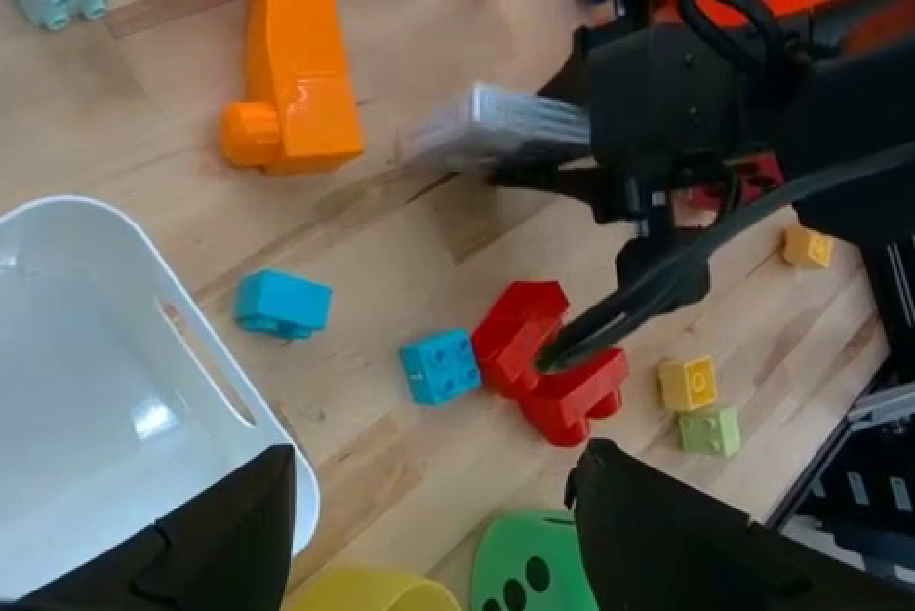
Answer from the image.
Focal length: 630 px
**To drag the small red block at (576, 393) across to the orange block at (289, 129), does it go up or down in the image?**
up

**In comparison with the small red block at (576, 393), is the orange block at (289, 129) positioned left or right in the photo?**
left

